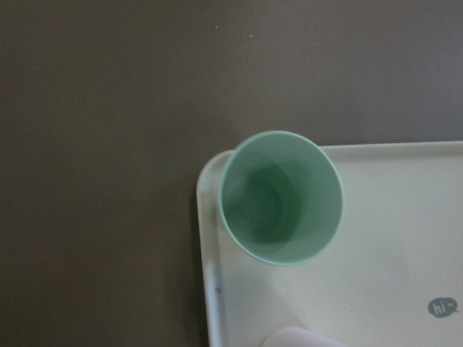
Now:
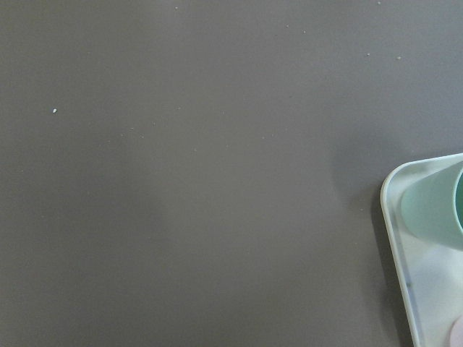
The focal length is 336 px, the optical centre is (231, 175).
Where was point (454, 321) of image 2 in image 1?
[267, 336]
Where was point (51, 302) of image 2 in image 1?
out of view
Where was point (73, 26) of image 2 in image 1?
out of view
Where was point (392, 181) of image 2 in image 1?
[217, 170]
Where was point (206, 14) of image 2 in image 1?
out of view
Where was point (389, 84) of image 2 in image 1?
[236, 63]
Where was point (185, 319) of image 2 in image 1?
out of view
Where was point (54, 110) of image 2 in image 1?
out of view
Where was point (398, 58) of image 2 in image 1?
[252, 36]
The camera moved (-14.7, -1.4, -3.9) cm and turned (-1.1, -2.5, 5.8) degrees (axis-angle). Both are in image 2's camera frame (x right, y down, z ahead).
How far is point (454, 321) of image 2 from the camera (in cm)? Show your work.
Match in image 1: (267, 336)
Lens distortion: small
Without the rotation = (267, 336) rotated by (1.1, 2.5, -5.8) degrees = (297, 324)
Disparity in x = 297 - 454 = -157 px
Pixels from centre = 297 - 231 = 66 px
Depth = (focal length * move right - pixels from centre * move ahead) / disparity = (336 * (-14.7) - 66 * (-3.9)) / (-157) = (-4939.2 - (-257.4)) / (-157) = -4681.8 / (-157) = 29.8 cm
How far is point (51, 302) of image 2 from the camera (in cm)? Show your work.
Match in image 1: out of view, so can't triangulate
Depth by eye ≈ 27.7 cm
